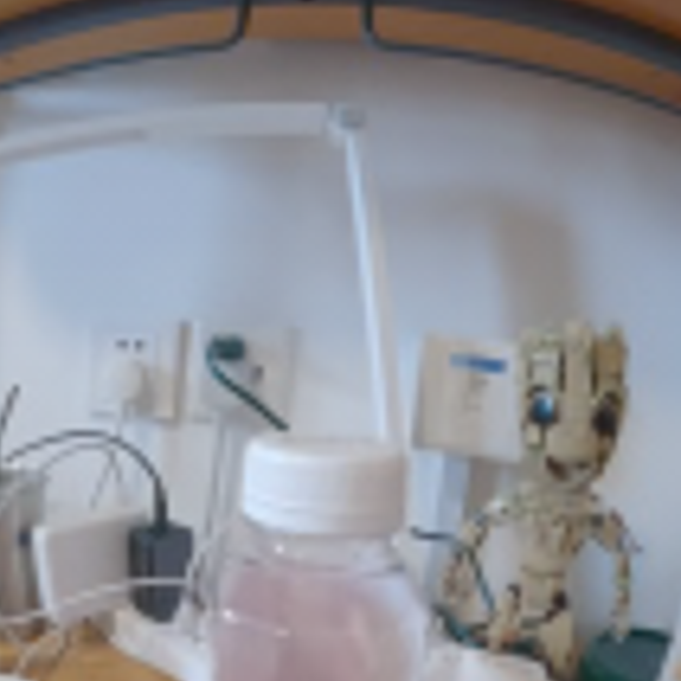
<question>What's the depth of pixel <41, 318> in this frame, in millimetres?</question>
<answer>460</answer>
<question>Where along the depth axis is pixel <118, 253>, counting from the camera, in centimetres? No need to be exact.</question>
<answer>46</answer>
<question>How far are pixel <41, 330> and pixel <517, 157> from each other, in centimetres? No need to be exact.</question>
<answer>44</answer>
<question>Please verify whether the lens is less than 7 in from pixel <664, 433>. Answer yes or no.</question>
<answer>no</answer>
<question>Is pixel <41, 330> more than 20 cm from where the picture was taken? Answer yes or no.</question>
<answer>yes</answer>
